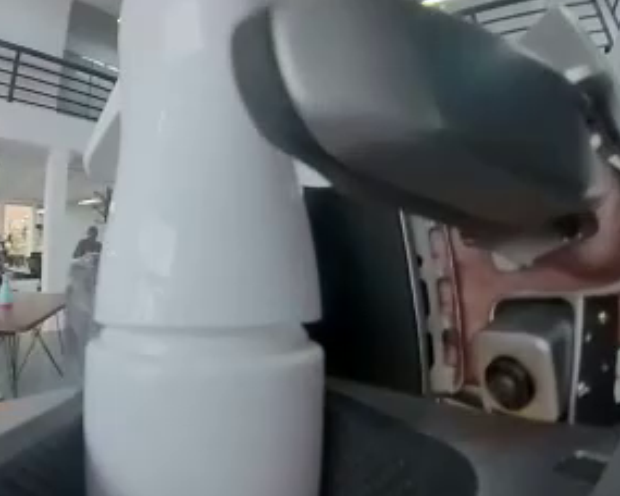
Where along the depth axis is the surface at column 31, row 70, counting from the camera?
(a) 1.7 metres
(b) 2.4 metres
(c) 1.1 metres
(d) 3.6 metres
(d) 3.6 metres
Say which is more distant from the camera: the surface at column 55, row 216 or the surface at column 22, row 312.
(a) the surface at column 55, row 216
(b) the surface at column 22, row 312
(a) the surface at column 55, row 216
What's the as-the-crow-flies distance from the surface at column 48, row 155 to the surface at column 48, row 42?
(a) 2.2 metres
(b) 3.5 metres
(a) 2.2 metres
